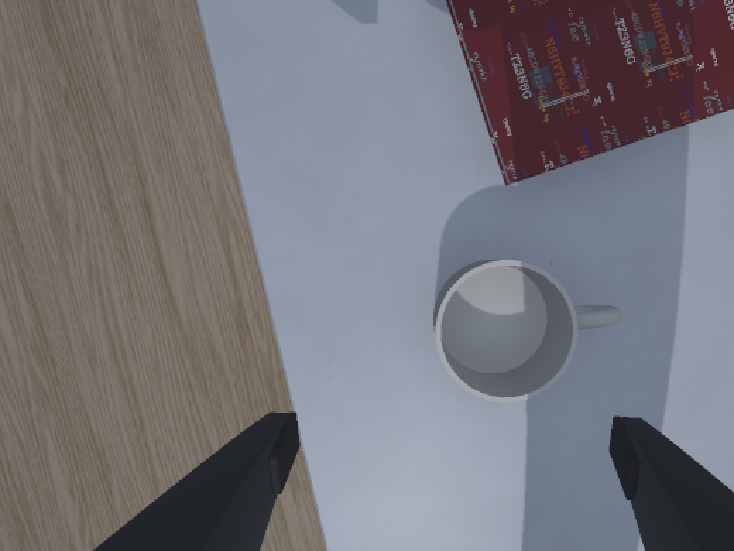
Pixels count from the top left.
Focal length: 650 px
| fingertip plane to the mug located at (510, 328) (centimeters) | 27.3 |
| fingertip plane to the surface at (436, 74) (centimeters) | 32.8 |
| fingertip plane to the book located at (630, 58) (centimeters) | 31.5 |
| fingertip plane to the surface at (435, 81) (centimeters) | 32.7 |
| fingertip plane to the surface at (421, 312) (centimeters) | 27.6 |
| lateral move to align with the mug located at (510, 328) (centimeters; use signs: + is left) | -3.8 |
